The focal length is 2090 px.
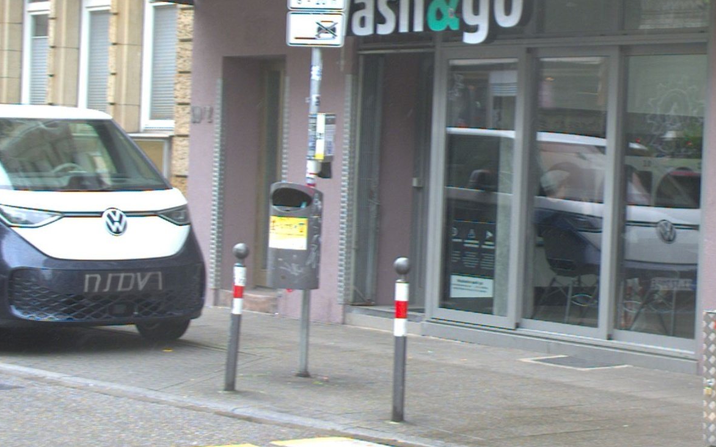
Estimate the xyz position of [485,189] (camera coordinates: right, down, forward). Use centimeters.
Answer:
(121, -32, 1974)

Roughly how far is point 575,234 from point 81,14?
28.1 ft

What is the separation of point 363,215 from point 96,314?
3111mm

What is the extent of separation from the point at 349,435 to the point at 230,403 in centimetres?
147

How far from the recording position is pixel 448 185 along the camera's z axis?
56.1ft

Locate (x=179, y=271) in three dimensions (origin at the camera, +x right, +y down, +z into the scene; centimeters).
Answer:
(-136, 37, 1600)

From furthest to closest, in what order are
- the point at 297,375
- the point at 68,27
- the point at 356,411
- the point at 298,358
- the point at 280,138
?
the point at 68,27 > the point at 280,138 > the point at 298,358 > the point at 297,375 > the point at 356,411

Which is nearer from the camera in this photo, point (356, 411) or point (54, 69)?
point (356, 411)

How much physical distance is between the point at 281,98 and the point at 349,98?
1.74 m

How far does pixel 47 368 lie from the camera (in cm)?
1499

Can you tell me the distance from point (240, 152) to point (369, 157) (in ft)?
7.16

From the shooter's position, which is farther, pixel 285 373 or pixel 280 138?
pixel 280 138

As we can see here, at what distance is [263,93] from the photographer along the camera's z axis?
65.9ft

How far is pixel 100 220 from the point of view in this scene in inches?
622

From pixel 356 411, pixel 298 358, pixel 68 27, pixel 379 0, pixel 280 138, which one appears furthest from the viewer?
pixel 68 27

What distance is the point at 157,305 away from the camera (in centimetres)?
1612

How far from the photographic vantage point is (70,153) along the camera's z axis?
58.8ft

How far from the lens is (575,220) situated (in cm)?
1641

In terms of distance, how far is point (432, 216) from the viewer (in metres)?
18.6

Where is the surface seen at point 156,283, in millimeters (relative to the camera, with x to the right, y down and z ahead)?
(-1526, 451, 15877)

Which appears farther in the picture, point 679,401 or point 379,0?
point 379,0

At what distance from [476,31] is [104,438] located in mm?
5944

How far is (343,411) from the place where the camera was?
42.0 feet
